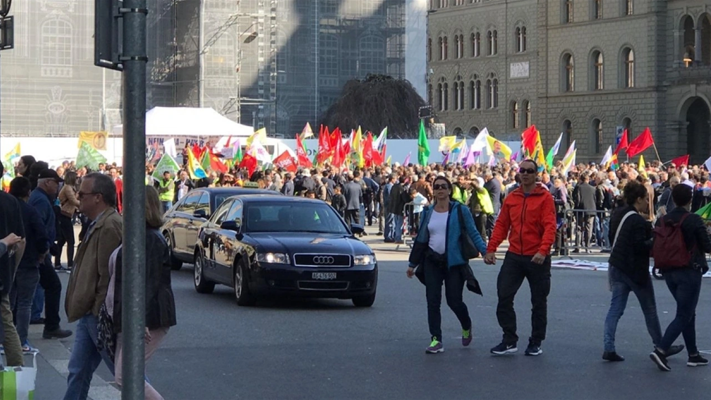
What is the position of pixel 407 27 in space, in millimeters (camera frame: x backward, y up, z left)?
(-63560, 8705, -2611)

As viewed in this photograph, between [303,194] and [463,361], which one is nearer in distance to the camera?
[463,361]

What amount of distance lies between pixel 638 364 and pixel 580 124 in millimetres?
67966

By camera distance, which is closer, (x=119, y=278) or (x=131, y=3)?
(x=131, y=3)

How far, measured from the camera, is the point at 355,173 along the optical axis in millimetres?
33219

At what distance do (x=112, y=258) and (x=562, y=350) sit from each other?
19.4ft

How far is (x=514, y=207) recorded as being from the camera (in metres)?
11.7

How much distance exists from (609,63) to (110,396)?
69664 mm

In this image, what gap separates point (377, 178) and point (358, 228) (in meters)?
21.3

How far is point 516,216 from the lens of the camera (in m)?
11.6

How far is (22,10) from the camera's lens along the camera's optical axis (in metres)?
55.8

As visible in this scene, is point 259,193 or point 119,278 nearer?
point 119,278

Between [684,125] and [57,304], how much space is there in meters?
62.3

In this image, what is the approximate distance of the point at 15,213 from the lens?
8829mm

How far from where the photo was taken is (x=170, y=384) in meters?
10.0

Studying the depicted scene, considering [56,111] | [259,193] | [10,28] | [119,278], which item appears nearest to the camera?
[119,278]

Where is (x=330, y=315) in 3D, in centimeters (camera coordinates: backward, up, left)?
(-1488, -136, 29)

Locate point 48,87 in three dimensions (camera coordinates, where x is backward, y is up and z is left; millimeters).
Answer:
(-56221, 4992, 13660)

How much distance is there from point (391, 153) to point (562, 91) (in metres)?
30.3

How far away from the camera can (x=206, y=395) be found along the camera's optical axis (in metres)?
9.49

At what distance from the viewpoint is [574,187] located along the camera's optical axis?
97.7 feet

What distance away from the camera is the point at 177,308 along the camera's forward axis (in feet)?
50.2

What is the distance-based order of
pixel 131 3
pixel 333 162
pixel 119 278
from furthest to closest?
pixel 333 162 → pixel 119 278 → pixel 131 3
